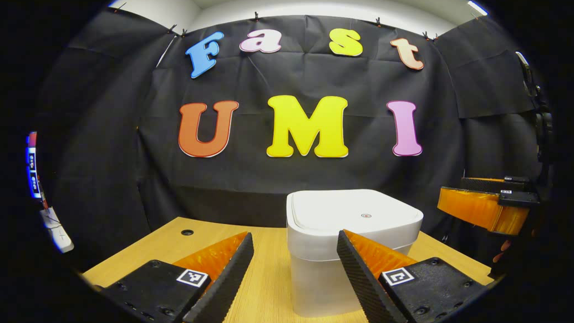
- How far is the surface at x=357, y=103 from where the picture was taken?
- 69.2 cm.
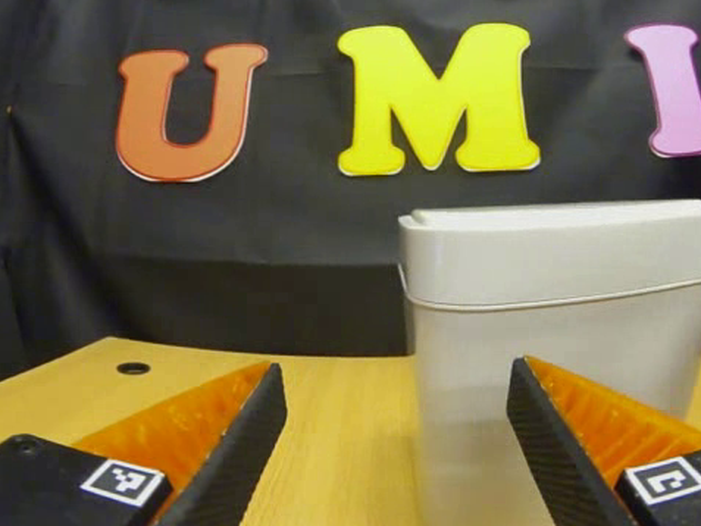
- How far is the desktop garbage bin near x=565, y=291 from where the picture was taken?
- 20.7 cm.
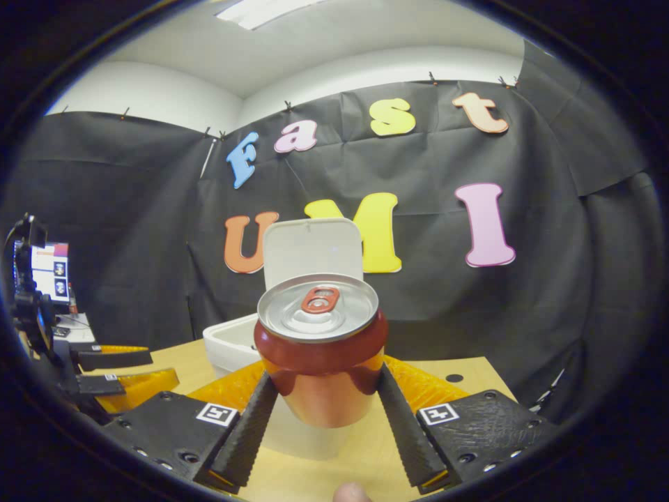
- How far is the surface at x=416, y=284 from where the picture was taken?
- 63.6 cm.
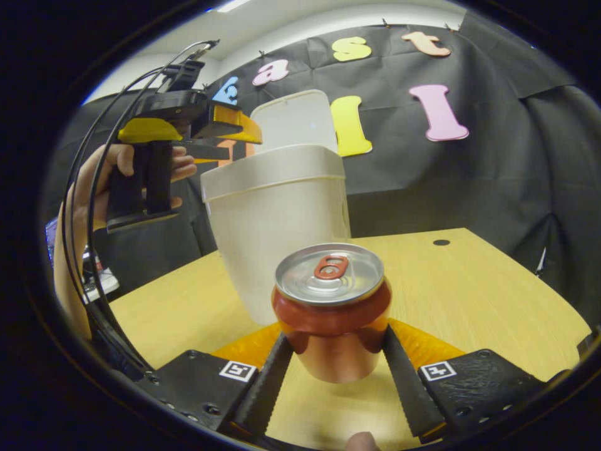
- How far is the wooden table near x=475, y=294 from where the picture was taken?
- 22.5 cm.
